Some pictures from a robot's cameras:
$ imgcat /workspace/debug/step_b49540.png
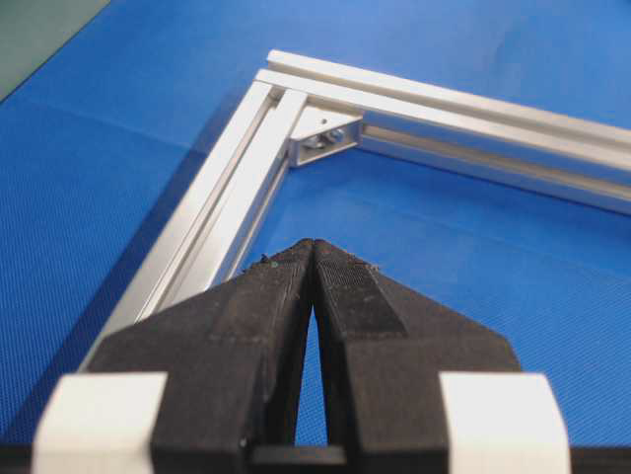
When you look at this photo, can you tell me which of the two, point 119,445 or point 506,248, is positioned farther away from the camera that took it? point 506,248
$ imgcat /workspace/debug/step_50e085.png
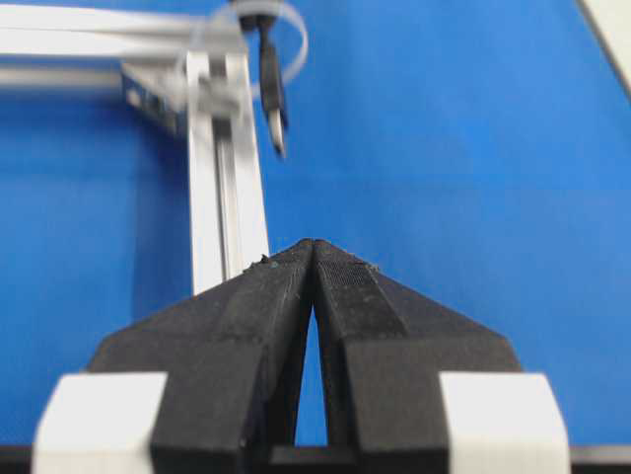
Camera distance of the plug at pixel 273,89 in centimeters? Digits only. 23.6
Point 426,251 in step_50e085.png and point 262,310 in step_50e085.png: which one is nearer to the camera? point 262,310 in step_50e085.png
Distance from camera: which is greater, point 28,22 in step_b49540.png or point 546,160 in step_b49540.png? point 28,22 in step_b49540.png
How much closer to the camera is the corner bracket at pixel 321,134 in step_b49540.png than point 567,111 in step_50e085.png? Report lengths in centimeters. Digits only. 5.7
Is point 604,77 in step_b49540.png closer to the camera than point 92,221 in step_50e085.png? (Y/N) N.
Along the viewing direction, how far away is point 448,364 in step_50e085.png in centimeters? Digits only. 7.1
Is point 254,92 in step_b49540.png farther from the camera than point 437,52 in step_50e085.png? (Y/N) N.
